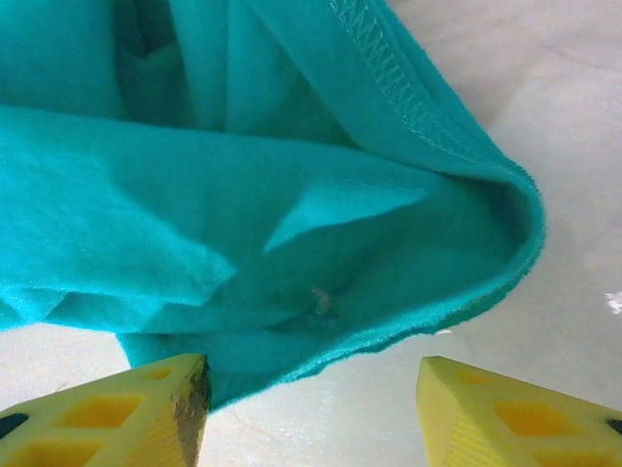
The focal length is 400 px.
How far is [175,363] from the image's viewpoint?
8.4 cm

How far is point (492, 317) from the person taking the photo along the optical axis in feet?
0.356

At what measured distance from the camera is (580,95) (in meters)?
0.090

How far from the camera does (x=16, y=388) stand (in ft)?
0.658

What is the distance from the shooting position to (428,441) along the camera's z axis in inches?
3.49

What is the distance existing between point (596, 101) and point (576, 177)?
0.056 feet

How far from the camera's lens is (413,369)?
12.0 cm

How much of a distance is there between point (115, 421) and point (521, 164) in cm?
10.4

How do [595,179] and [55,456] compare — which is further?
[595,179]

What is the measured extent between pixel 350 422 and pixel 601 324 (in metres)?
0.079

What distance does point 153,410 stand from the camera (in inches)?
2.60

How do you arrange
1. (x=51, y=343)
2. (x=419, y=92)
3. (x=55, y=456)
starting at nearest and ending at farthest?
(x=55, y=456) → (x=419, y=92) → (x=51, y=343)

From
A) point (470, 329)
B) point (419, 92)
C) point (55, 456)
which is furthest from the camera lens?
point (470, 329)

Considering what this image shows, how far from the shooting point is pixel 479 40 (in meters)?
0.094

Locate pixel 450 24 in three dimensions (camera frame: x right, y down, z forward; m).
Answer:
(0.034, -0.050, 0.096)

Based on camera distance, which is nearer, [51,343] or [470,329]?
[470,329]

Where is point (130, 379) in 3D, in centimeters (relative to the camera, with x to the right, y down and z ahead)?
(-3.5, 2.8, 7.6)

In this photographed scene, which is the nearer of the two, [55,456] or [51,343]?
[55,456]

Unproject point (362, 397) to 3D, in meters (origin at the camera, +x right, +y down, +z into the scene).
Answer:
(0.017, 0.053, 0.129)

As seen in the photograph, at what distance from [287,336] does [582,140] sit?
0.086m

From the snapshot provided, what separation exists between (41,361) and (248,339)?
0.136 metres

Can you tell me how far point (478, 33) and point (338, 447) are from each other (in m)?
0.131

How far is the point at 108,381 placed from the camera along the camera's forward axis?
0.076 metres
